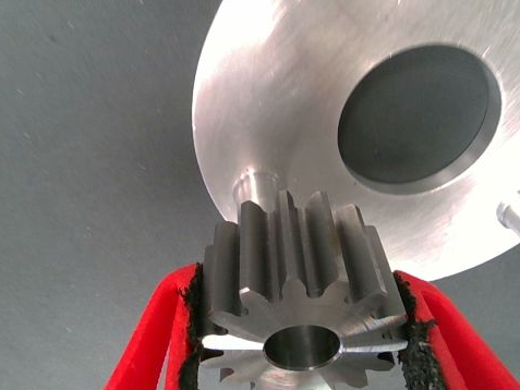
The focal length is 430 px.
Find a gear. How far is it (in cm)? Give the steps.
Pixel: (304, 307)
Edge pixels: (204, 296), (399, 296)
Size in pixels = 399 - 204 = 195 px
True size ≈ 3.7 cm
Depth = focal length * true size / size in pixels = 430 * 3.7 / 195 = 8.2 cm
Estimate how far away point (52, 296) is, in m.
0.163
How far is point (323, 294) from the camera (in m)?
0.076
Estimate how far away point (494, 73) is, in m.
0.121
